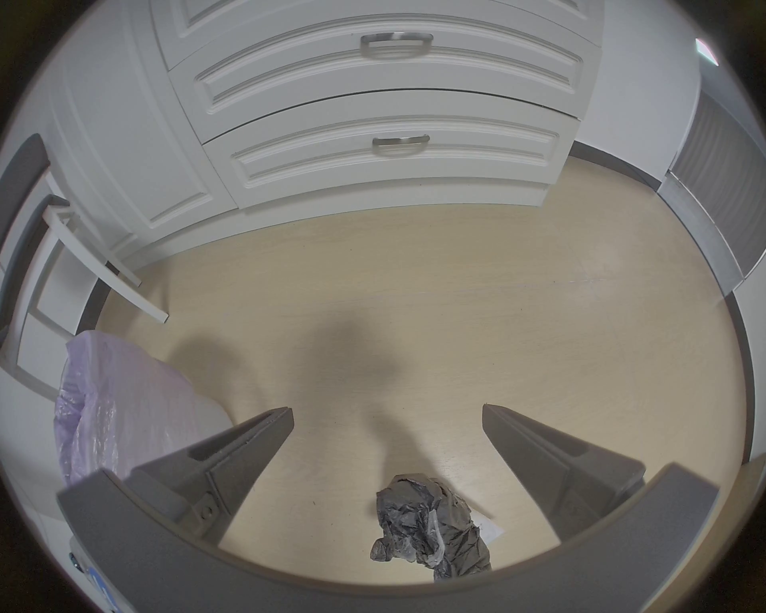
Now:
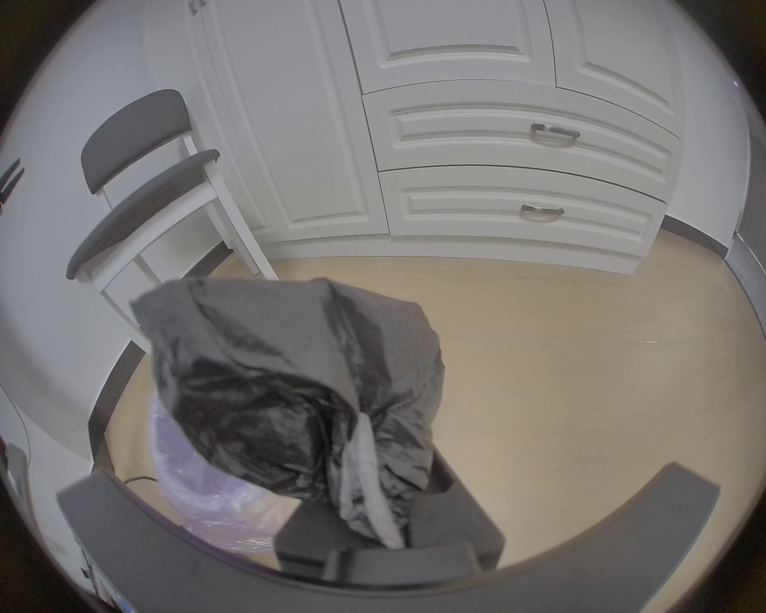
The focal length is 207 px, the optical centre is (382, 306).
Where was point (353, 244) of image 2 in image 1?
[212, 227]
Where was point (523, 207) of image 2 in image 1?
[375, 142]
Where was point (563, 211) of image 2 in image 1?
[429, 137]
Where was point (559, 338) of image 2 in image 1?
[432, 295]
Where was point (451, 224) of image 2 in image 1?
[297, 181]
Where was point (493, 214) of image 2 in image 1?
[341, 158]
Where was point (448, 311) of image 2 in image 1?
[300, 285]
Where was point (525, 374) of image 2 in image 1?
[383, 349]
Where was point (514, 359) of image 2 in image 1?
[370, 332]
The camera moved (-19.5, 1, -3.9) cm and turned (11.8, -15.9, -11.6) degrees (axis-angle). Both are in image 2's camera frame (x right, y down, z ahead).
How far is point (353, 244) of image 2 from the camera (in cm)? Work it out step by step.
Match in image 1: (212, 227)
Lens distortion: too large to triangulate
Depth ≈ 65.7 cm
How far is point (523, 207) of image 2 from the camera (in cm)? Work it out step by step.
Match in image 1: (375, 142)
Lens distortion: too large to triangulate
Depth ≈ 40.6 cm
